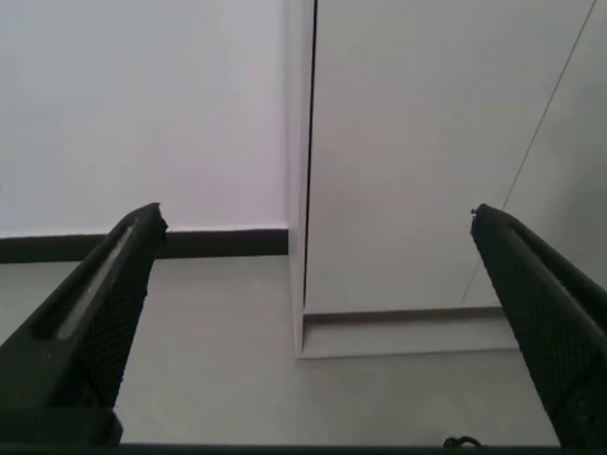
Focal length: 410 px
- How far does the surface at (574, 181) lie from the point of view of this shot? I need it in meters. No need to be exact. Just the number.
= 0.48
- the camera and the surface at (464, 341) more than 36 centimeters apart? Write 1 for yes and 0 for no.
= 1
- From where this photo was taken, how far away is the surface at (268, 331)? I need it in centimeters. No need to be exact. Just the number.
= 71
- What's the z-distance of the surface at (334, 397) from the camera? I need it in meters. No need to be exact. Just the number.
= 0.63
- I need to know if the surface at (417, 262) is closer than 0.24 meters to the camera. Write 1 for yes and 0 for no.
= 0
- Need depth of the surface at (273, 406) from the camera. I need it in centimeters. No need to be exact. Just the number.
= 62
